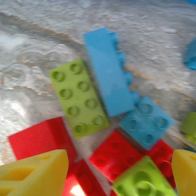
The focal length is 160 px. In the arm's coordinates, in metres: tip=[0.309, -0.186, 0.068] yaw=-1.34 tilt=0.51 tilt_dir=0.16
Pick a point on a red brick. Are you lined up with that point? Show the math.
Red brick: at (115, 157)
Where the gripper would land: (118, 146)
Error right in the image ≈ -0.002 m
Error up in the image ≈ -0.008 m
Image right, in the arm's axes = (cos(yaw), sin(yaw)) = (cos(-1.34), sin(-1.34)) = (0.229, -0.973)
Image up, in the arm's axes = (-sin(yaw), cos(yaw)) = (0.973, 0.229)
Move = error right · image right + error up · image up = -0.002 · (0.229, -0.973) + (-0.008) · (0.973, 0.229) = (-0.008, 0.000) m
Target = tip + move = (0.309, -0.186) + (-0.008, 0.000) = (0.301, -0.186) m
Length of the move = √((-0.008)² + 0.000²) = 0.008 m
Lined up (within 0.02 m)? 0.008 < 0.02, so yes
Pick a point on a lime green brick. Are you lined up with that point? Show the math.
Lime green brick: at (142, 183)
Where the gripper would land: (118, 146)
Error right in the image ≈ 0.016 m
Error up in the image ≈ -0.021 m
Image right, in the arm's axes = (cos(yaw), sin(yaw)) = (cos(-1.34), sin(-1.34)) = (0.229, -0.973)
Image up, in the arm's axes = (-sin(yaw), cos(yaw)) = (0.973, 0.229)
Move = error right · image right + error up · image up = 0.016 · (0.229, -0.973) + (-0.021) · (0.973, 0.229) = (-0.017, -0.020) m
Target = tip + move = (0.309, -0.186) + (-0.017, -0.020) = (0.292, -0.206) m
Length of the move = √((-0.017)² + (-0.020)²) = 0.026 m
Lined up (within 0.02 m)? 0.026 ≥ 0.02, so no
